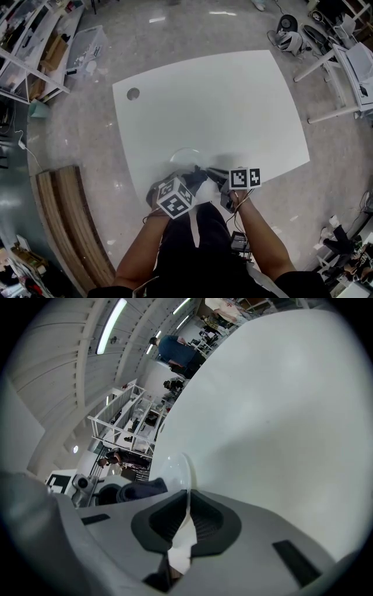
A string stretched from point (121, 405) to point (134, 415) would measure 80 cm.
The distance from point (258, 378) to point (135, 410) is 273 cm.
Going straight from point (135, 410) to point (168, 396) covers 156 cm.
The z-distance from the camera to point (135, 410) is 211 cm.
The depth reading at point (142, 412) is 223 cm.
